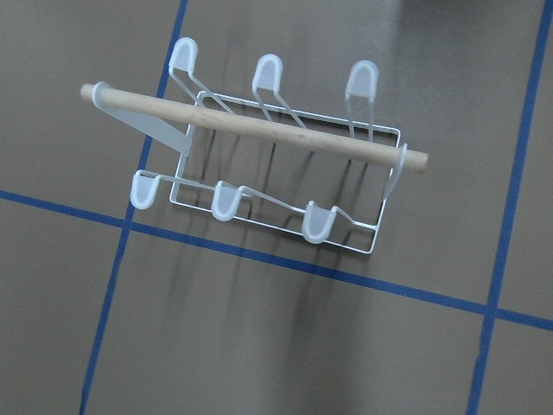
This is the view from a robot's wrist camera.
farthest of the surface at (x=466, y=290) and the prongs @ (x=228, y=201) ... surface at (x=466, y=290)
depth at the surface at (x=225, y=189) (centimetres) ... 29
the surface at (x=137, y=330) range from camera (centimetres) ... 45
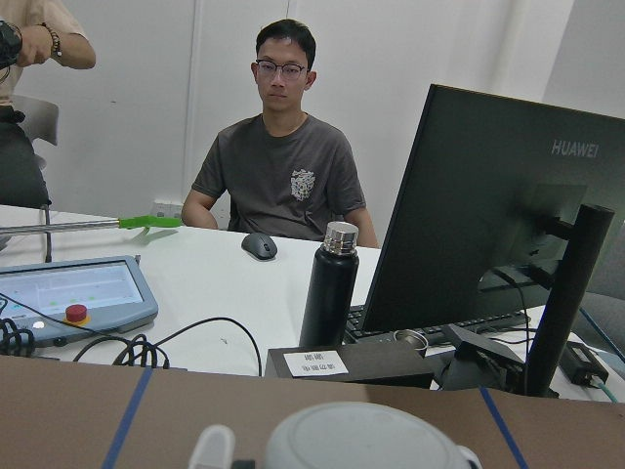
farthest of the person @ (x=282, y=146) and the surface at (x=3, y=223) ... person @ (x=282, y=146)
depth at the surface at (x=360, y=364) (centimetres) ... 63
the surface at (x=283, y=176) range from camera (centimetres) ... 144
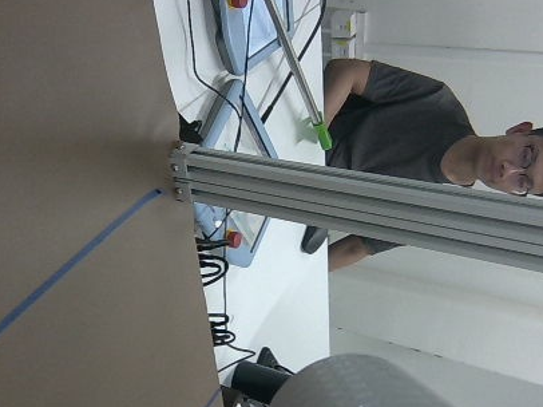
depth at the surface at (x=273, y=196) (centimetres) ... 68
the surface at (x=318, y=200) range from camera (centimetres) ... 65
